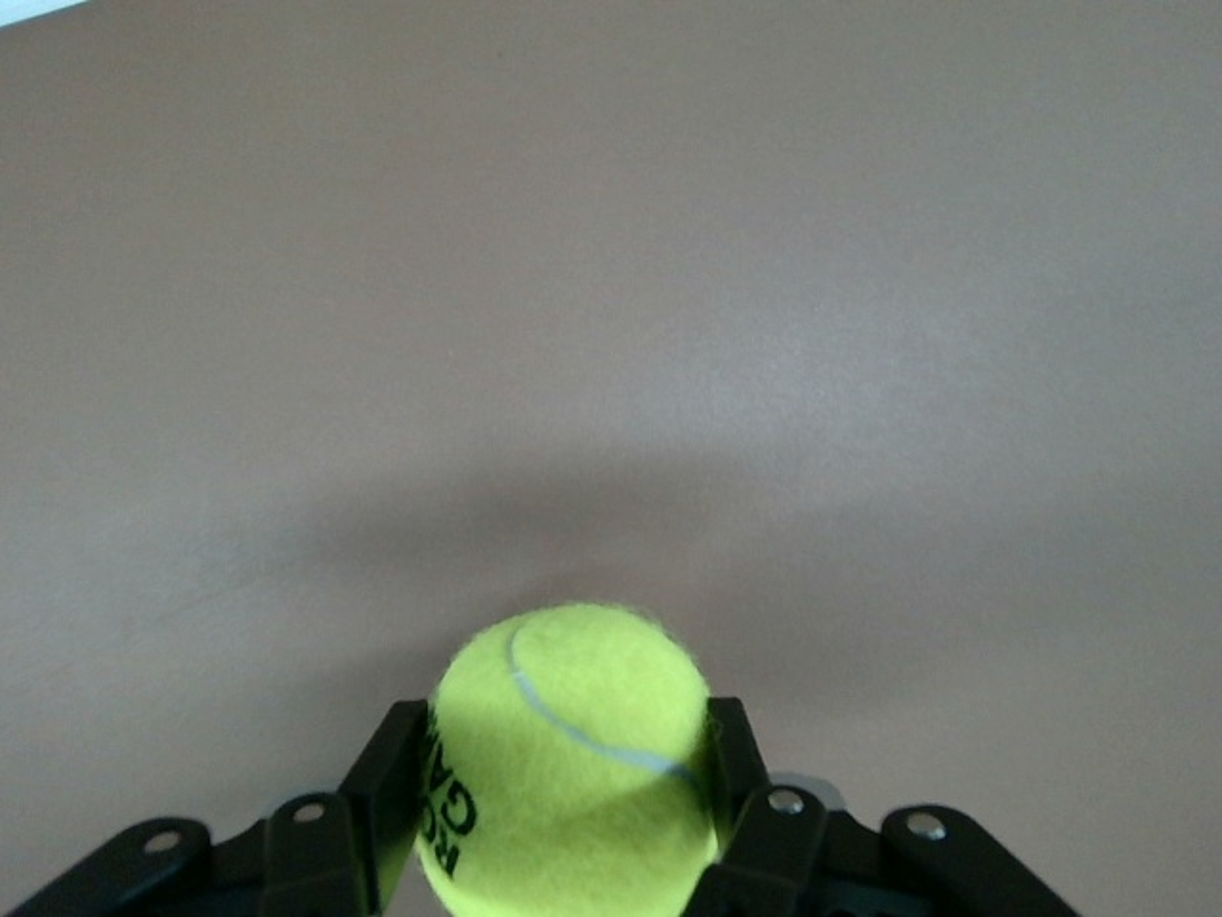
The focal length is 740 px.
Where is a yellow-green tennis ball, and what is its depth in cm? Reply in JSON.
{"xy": [566, 788], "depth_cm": 13.0}
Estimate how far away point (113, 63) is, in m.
0.261
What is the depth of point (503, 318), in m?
0.251
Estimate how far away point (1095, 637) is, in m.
0.236
